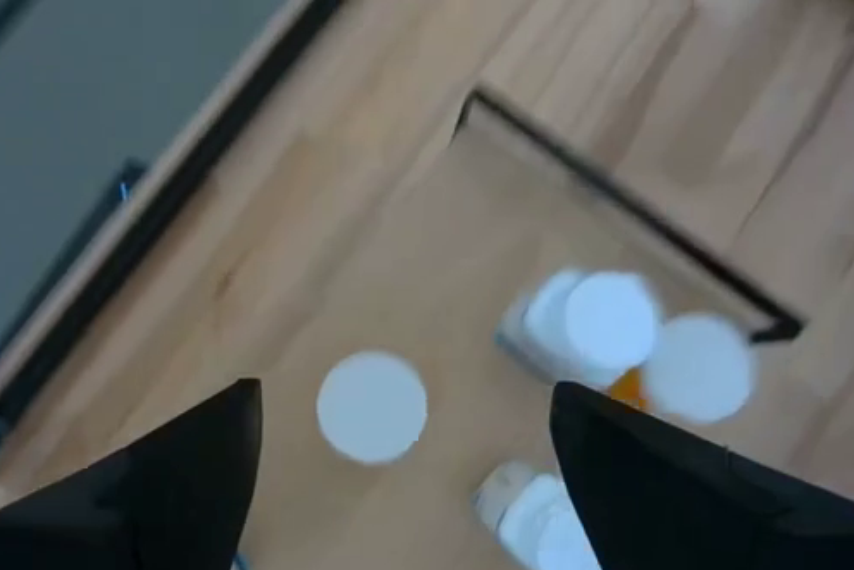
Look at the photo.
If a rail moved the gripper sideways until it reached the white bottle at column 522, row 500, would it carry the gripper right or left in the camera image?
(A) right (B) left
Answer:
(A) right
If this photo were mirrored horizontally, on which side of the white bottle at column 522, row 500 would the gripper appear, left or right?
(A) left (B) right
Answer:
(B) right
